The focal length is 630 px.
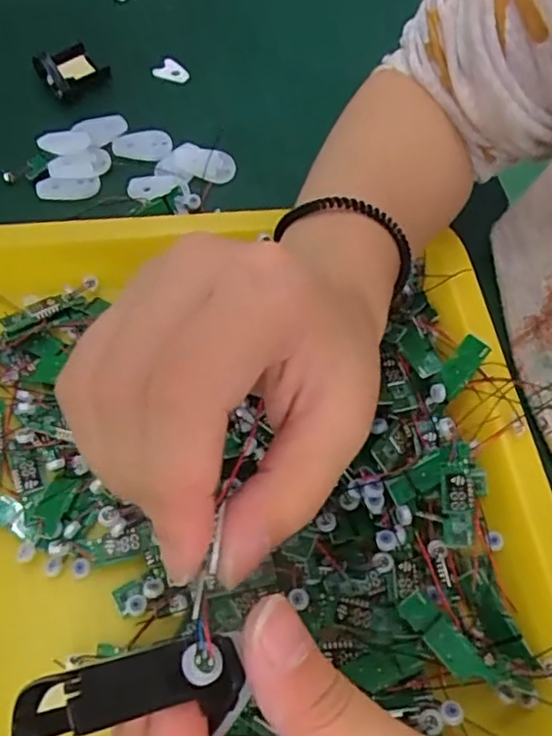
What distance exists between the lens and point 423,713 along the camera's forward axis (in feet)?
0.74

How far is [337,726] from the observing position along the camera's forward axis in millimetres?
123

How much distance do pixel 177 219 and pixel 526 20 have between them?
0.17 metres

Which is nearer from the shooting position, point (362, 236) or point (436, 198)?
point (362, 236)

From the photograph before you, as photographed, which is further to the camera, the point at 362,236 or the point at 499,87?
the point at 499,87

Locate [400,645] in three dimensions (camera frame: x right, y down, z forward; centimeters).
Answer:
(4.9, 10.8, 24.6)

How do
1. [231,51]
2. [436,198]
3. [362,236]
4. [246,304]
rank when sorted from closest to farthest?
[246,304] → [362,236] → [436,198] → [231,51]

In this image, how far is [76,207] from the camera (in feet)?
1.18

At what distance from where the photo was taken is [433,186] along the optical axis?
11.35 inches

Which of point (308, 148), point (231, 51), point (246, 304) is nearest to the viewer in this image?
point (246, 304)

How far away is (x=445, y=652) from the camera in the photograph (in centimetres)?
24.0

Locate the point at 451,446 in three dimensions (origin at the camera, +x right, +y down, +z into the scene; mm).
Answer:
(74, 34, 270)

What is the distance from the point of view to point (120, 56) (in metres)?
0.41

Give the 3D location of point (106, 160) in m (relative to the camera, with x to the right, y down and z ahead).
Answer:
(-0.101, -0.123, 0.369)

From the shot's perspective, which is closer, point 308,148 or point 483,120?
point 483,120

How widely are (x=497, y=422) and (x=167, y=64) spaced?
0.32 m

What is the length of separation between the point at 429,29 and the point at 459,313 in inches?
5.13

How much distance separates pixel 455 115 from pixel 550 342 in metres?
0.11

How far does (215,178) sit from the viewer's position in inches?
14.75

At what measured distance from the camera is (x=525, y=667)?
0.24 m

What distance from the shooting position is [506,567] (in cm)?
26.1

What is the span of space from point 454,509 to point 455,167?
0.498 ft

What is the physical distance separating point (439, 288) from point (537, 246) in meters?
0.05
